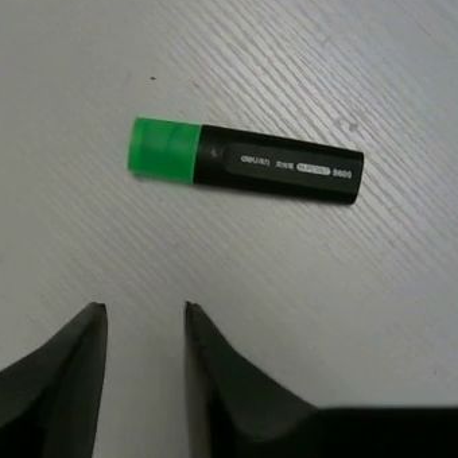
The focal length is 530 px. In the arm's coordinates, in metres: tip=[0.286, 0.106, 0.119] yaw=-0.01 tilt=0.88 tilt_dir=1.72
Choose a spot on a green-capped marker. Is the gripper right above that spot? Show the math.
Green-capped marker: pixel (191, 154)
Where the gripper would land: (196, 286)
Offset right in the image ≈ 0.000 m
Offset up in the image ≈ 0.061 m
Image right, in the arm's axes = (cos(yaw), sin(yaw)) = (cos(-0.01), sin(-0.01)) = (1.000, -0.010)
Image up, in the arm's axes = (-sin(yaw), cos(yaw)) = (0.010, 1.000)
Move = offset right × image right + offset up × image up = 0.000 × (1.000, -0.010) + 0.061 × (0.010, 1.000) = (0.001, 0.061) m
Target = tip + move = (0.286, 0.106) + (0.001, 0.061) = (0.287, 0.167) m
Distance to move = √(0.001² + 0.061²) = 0.061 m
Lined up (within 0.02 m)? 0.061 ≥ 0.02, so no
